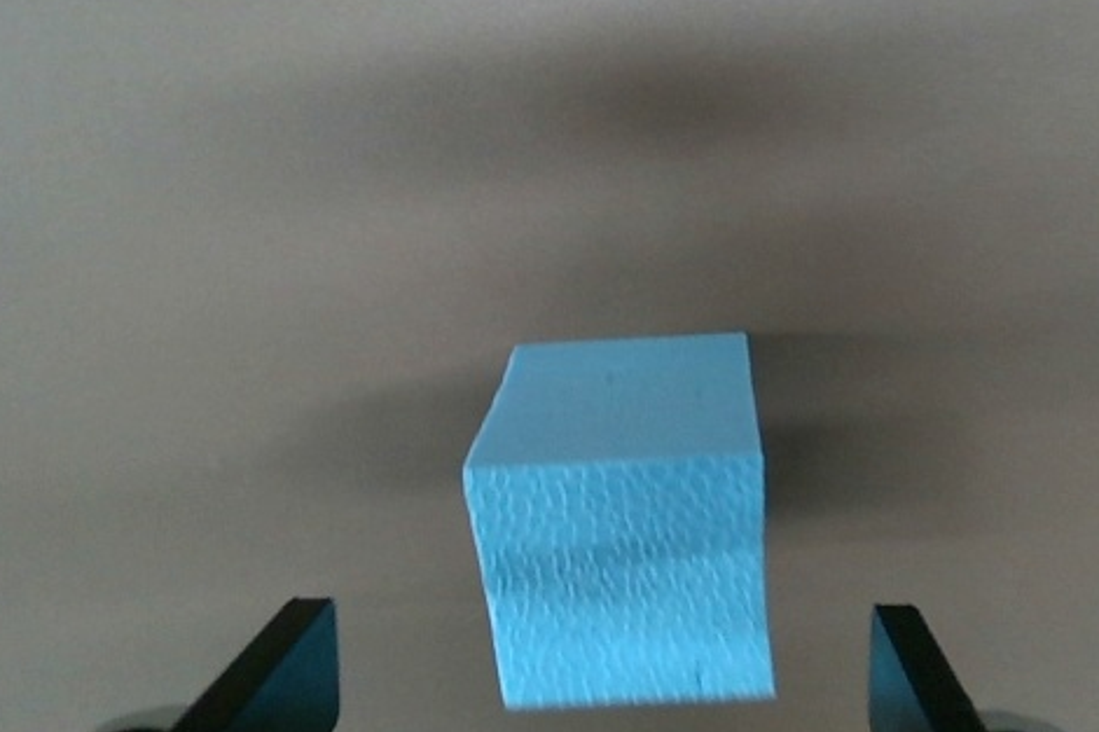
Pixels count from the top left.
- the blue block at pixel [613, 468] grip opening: 5.6 centimeters
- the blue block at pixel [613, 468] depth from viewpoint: 17.1 centimeters
